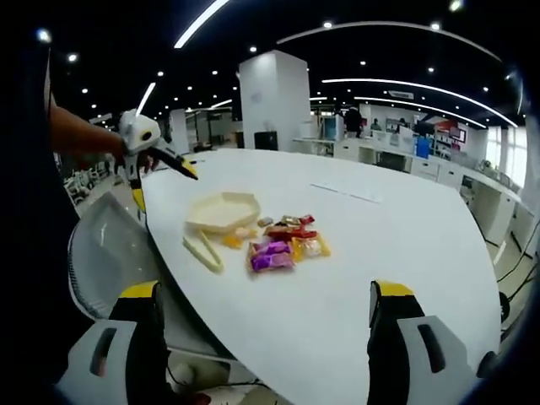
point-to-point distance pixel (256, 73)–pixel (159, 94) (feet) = 10.6
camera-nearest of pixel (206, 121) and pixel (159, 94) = pixel (159, 94)
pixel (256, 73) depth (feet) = 9.2
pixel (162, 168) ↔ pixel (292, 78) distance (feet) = 9.7
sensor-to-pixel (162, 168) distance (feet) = 4.2
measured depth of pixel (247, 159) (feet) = 4.1
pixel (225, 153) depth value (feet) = 5.2
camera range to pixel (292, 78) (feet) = 9.1
